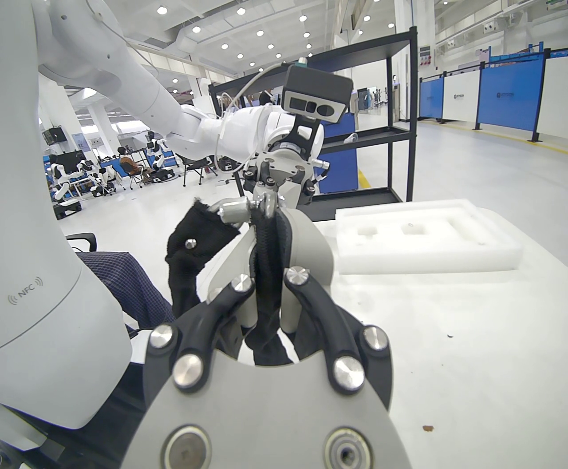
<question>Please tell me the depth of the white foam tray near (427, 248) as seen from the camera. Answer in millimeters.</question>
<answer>around 365 mm</answer>
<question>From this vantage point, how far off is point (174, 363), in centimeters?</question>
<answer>around 6.4 cm</answer>
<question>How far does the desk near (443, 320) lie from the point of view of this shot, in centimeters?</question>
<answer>around 28.9 cm</answer>
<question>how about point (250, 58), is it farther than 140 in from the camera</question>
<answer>yes</answer>
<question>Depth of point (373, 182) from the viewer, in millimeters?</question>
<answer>around 2268 mm</answer>
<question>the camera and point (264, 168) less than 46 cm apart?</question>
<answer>yes</answer>
